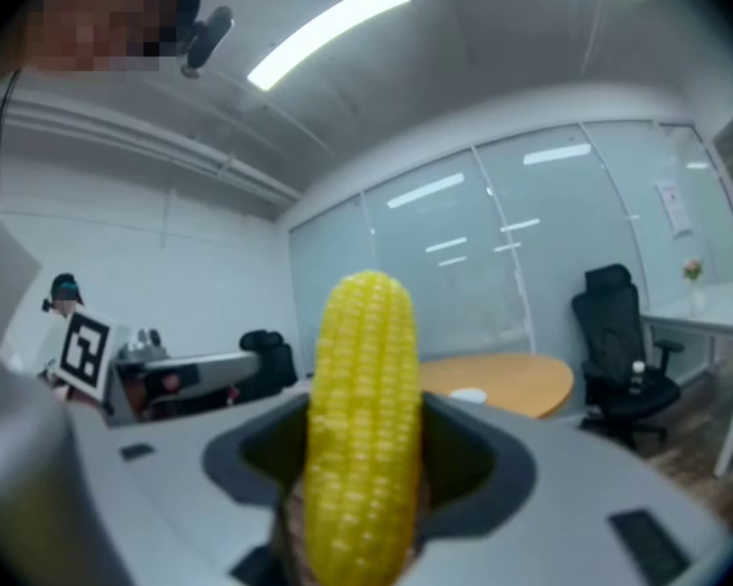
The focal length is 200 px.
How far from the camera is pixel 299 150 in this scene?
2497 mm

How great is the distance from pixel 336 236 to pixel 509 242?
161.9 centimetres

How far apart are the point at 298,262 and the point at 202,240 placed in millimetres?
1112

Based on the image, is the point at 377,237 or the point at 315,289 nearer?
the point at 377,237

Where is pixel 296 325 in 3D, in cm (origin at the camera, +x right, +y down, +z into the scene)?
(-84.8, 39.8, 230.3)

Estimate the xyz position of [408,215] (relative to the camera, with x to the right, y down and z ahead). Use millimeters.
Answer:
(375, -693, 1689)

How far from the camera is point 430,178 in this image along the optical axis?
1.597 m

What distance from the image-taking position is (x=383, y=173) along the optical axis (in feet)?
5.989

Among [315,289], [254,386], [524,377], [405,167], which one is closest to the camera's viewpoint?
[524,377]

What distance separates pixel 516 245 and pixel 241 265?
2.638 meters

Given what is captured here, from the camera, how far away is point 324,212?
2166 mm

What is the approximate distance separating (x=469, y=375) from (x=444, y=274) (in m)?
0.835

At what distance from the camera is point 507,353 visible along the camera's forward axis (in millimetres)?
1136

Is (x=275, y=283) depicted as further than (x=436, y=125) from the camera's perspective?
Yes

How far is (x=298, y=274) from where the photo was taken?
7.631 feet

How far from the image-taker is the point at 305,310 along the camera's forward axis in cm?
224.2

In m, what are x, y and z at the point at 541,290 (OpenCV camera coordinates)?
(1.251, -0.029, 1.154)

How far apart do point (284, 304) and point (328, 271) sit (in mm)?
770

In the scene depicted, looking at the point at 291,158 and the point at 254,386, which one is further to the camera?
the point at 291,158

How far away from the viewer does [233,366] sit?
5.91 inches

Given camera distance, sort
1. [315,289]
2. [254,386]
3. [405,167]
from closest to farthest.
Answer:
[254,386] → [405,167] → [315,289]

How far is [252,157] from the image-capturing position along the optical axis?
2.280 meters

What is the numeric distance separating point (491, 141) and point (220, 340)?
3079 mm
